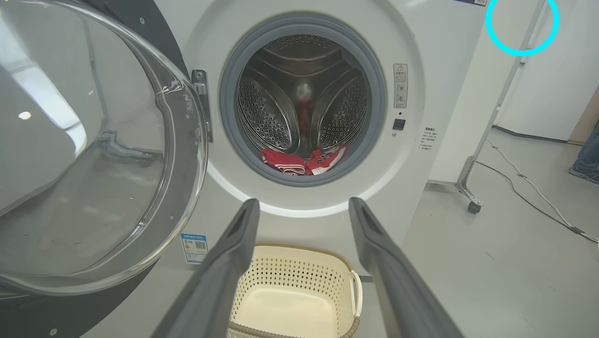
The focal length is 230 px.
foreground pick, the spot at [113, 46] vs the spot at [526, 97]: spot at [113, 46]
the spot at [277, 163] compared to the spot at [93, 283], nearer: spot at [93, 283]
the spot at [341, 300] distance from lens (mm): 550
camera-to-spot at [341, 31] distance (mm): 389
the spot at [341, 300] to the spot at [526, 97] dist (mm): 3317
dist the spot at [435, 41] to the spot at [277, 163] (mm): 381
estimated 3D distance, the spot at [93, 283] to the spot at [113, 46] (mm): 242
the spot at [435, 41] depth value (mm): 378
